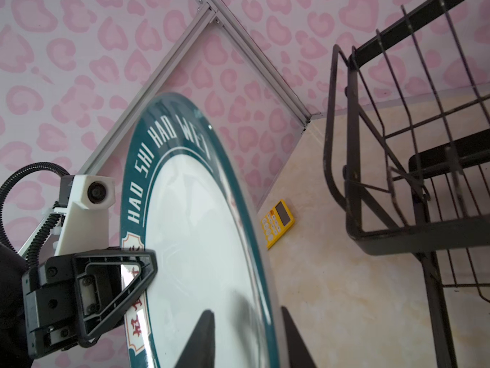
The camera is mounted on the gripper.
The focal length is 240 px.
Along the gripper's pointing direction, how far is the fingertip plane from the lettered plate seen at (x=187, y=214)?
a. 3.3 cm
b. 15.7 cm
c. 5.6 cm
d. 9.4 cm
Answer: c
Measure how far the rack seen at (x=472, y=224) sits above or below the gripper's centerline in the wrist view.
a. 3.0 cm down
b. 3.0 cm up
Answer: b
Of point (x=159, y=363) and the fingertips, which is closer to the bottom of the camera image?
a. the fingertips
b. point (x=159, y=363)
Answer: b
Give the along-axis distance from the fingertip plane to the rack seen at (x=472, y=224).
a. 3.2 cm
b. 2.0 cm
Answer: b
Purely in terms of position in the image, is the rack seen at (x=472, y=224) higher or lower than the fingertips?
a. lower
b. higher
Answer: b
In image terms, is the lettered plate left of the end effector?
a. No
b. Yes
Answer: b
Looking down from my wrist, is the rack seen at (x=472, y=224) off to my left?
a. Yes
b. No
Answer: b
